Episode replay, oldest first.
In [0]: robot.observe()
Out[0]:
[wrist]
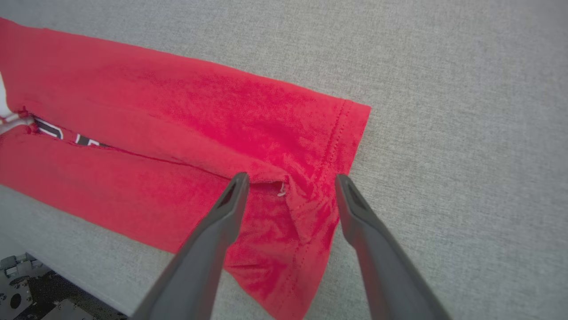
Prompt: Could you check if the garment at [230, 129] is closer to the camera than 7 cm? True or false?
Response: false

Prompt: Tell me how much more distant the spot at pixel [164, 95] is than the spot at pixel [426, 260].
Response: about 4.4 cm

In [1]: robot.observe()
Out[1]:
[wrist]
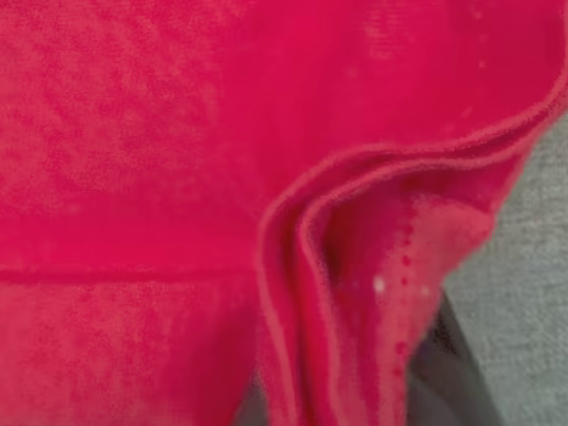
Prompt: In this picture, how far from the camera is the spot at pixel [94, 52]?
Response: about 10.9 cm

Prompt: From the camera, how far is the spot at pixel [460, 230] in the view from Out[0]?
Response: about 13.0 cm

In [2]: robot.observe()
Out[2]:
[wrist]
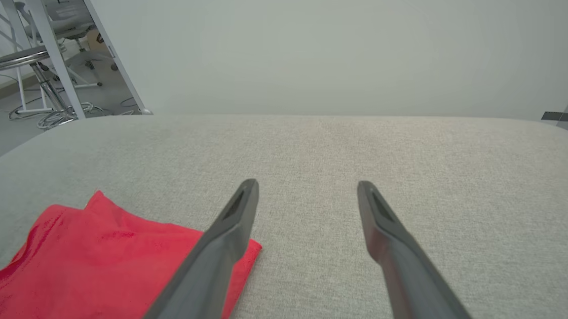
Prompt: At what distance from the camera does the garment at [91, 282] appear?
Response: about 20.5 cm

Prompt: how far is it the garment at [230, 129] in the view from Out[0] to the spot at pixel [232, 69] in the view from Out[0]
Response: about 4.7 cm

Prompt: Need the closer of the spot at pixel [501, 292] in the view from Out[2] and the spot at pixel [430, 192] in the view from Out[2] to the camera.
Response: the spot at pixel [501, 292] in the view from Out[2]

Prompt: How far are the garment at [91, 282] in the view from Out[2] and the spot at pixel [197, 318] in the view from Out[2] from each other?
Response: about 21.1 cm

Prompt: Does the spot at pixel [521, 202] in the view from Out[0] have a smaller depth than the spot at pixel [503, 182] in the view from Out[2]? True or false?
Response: true

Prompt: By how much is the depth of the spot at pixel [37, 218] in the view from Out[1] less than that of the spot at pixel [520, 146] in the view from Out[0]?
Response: 2.6 cm

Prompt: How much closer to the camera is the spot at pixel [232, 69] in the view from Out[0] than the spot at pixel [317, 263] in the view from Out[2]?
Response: 5.5 cm

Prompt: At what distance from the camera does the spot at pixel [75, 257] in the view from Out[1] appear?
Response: about 11.4 cm

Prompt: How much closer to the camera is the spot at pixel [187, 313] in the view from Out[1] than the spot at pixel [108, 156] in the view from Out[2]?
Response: 31.1 cm

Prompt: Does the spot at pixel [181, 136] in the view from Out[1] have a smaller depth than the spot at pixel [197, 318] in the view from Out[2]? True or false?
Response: false

